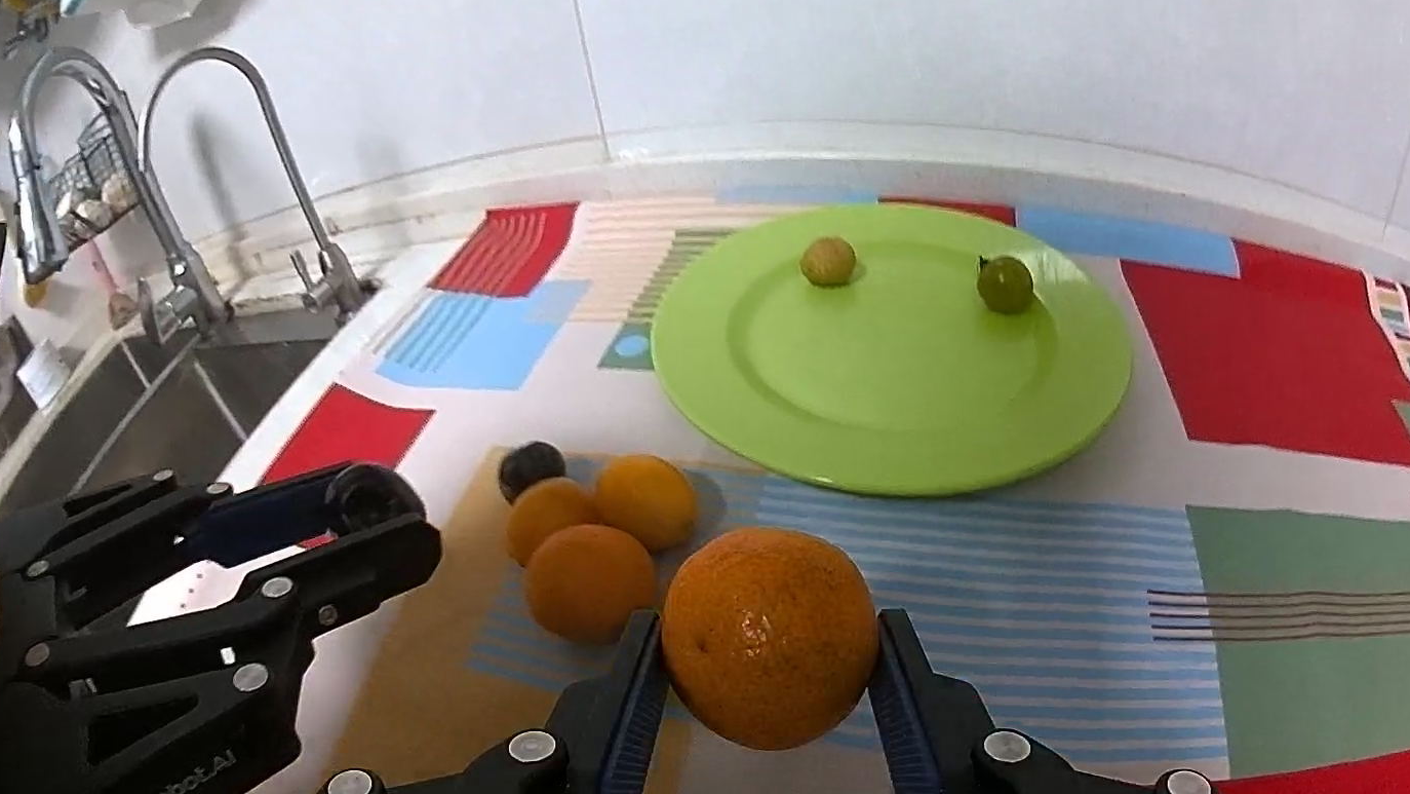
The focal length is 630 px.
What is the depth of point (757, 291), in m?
0.315
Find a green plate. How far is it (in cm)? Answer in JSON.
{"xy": [887, 383], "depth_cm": 26.4}
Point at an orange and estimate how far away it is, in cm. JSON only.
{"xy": [767, 614], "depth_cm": 9.9}
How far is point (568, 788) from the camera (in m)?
0.070
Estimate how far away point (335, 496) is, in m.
0.133
